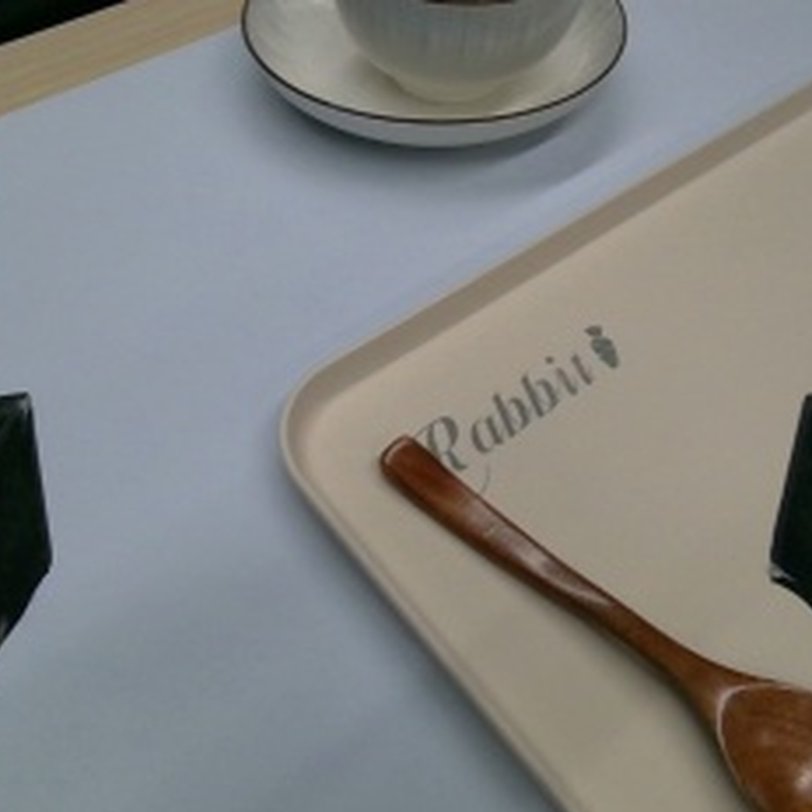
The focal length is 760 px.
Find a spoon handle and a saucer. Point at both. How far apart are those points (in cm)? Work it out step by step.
Spoon handle: pixel (435, 491), depth ≈ 23.9 cm
Saucer: pixel (512, 113), depth ≈ 31.1 cm
Offset in the image plane ≈ 15.3 cm
Depth offset = 31.1 − 23.9 = 7.2 cm
Distance = √(offset in the image plane² + depth offset²) = √(15.3² + 7.2²) = 16.9 cm
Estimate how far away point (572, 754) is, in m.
0.200
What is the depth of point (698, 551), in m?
0.233
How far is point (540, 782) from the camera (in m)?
0.191
